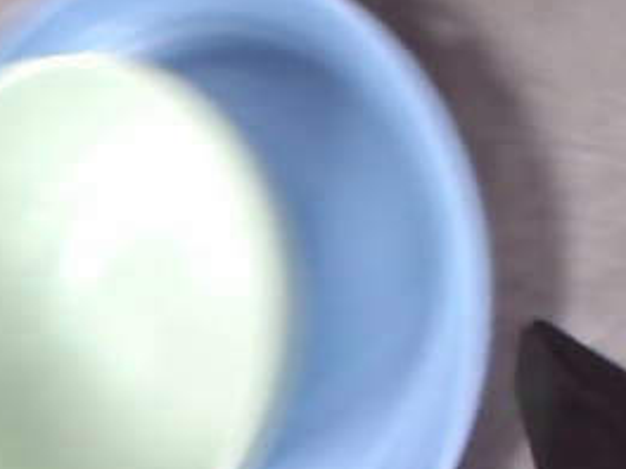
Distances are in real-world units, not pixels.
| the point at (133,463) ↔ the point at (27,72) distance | 11.2 cm. |
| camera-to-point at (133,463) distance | 30.2 cm. |
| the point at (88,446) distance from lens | 31.0 cm. |
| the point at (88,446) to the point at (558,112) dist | 15.9 cm. |
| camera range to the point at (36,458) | 30.8 cm. |
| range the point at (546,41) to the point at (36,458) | 18.1 cm. |
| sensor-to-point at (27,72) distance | 28.0 cm. |
